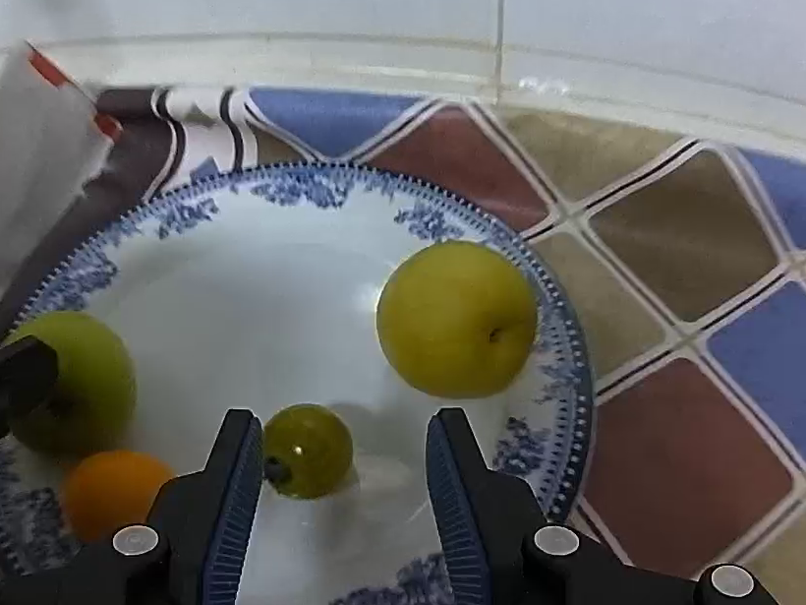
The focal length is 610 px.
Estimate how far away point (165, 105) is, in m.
0.279
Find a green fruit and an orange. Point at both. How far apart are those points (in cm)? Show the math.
Green fruit: pixel (305, 436), depth ≈ 16.7 cm
Orange: pixel (108, 494), depth ≈ 15.3 cm
Gap in the image plane ≈ 5.8 cm
Depth gap = 16.7 - 15.3 = 1.4 cm
Total distance = sqrt(gap in the image plane^2 + depth gap^2) = sqrt(5.8^2 + 1.4^2) = 6.0 cm
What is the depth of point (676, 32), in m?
0.211
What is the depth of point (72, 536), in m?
0.163
